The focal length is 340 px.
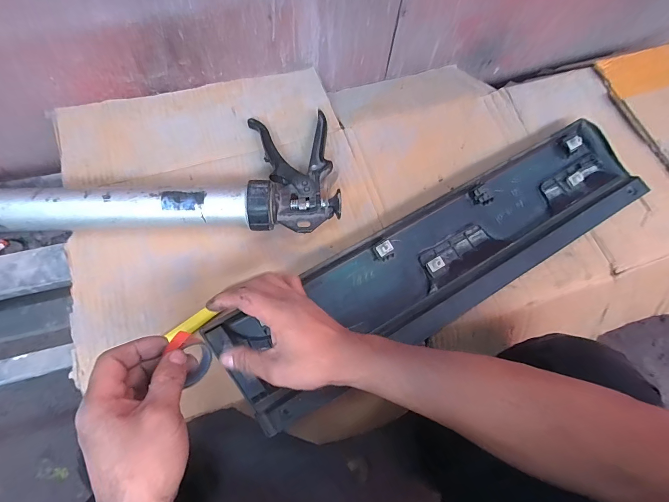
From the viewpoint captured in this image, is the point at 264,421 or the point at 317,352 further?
the point at 264,421

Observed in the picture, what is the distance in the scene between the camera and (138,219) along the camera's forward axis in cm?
41.5

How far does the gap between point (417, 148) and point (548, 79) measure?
264mm

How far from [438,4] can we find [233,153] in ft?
1.30

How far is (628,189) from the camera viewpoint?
47.7cm

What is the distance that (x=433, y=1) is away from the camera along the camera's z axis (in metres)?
0.53

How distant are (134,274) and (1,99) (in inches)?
13.06

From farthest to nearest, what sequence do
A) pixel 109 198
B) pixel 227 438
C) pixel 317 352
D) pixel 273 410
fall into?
pixel 227 438, pixel 109 198, pixel 273 410, pixel 317 352

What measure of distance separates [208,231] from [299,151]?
17.9 cm

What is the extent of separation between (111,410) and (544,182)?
570 millimetres

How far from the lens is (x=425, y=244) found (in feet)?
1.50

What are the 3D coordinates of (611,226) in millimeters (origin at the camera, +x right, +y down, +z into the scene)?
(395, -35, 489)

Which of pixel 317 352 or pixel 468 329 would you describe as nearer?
pixel 317 352

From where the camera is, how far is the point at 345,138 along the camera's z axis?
1.695 feet

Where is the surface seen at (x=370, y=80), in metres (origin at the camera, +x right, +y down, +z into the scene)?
(0.070, -0.328, 0.658)

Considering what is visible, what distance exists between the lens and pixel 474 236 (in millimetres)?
467

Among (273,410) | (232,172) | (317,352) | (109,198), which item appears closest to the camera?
(317,352)

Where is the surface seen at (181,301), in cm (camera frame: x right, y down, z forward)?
(-19.5, 6.4, 43.3)

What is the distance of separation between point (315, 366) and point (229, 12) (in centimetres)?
46.0

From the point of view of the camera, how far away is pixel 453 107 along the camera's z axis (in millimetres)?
548

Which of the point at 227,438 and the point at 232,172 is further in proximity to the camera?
the point at 227,438

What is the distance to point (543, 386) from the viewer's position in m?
0.26

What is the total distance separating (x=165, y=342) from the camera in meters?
0.31
